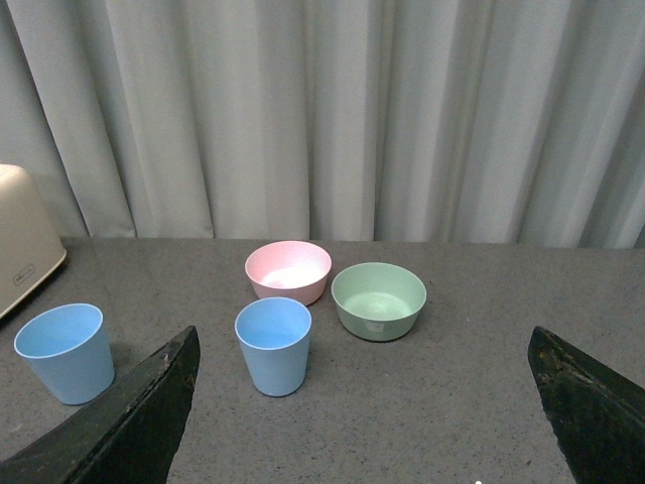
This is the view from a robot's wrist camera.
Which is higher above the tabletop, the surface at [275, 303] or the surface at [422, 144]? The surface at [422, 144]
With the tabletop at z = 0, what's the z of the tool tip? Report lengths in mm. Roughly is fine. 277 millimetres
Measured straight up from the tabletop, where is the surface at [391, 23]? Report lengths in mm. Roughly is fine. 341 millimetres
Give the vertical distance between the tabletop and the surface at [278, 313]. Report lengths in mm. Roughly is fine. 66 millimetres
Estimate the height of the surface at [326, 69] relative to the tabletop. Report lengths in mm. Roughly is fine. 281 millimetres
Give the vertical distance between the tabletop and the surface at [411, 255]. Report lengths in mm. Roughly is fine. 0 millimetres
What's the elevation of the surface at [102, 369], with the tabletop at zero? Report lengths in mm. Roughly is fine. 31 millimetres
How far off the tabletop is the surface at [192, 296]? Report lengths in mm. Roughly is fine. 0 millimetres
